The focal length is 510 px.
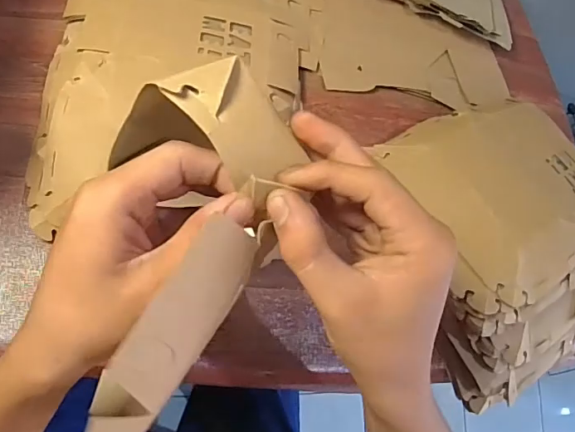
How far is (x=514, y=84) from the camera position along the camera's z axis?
0.610 meters

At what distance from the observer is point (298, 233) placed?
21.7 cm

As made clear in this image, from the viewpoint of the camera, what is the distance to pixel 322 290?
0.218 metres

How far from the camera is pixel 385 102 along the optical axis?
20.74 inches

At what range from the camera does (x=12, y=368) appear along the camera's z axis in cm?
20.7

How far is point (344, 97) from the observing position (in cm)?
51.5

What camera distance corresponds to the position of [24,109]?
0.401 m
